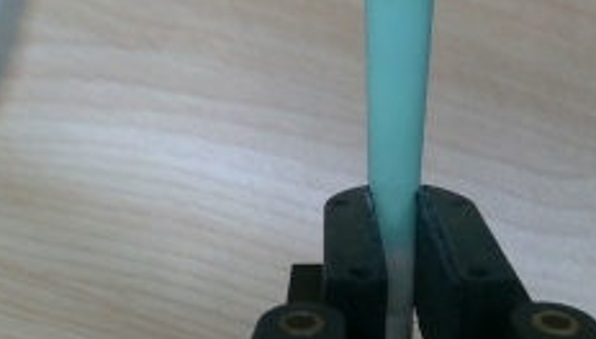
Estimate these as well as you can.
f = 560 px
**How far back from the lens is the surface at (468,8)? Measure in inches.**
~7.6in.

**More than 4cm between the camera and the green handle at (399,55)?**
Yes.

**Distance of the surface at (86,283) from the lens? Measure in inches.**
~7.6in.

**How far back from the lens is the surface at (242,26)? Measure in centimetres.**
~20.7cm.

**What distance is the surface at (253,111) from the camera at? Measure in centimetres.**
~19.8cm.

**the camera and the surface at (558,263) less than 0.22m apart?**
Yes.

